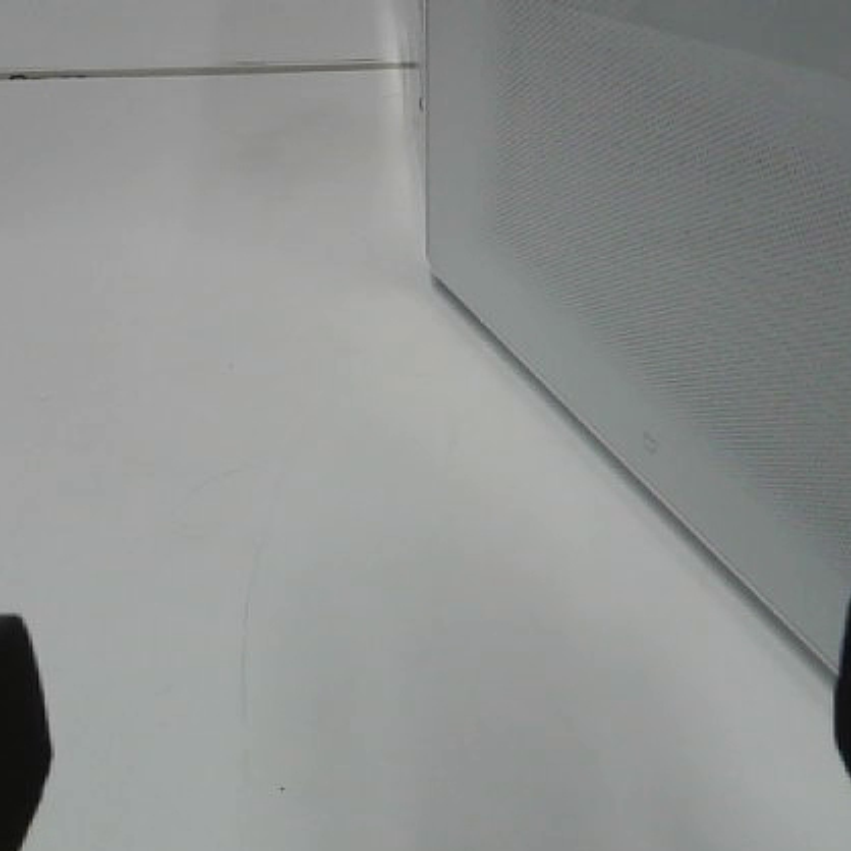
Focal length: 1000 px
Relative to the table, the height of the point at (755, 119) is 195 mm.
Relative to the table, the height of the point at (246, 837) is 0 mm.
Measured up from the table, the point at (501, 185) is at 99 mm.
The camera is 369 mm above the table.
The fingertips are 255 mm off the table.
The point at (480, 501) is 0 mm above the table.
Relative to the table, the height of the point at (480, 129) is 117 mm.
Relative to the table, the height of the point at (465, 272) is 33 mm.
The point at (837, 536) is 73 mm above the table.
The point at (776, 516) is 56 mm above the table.
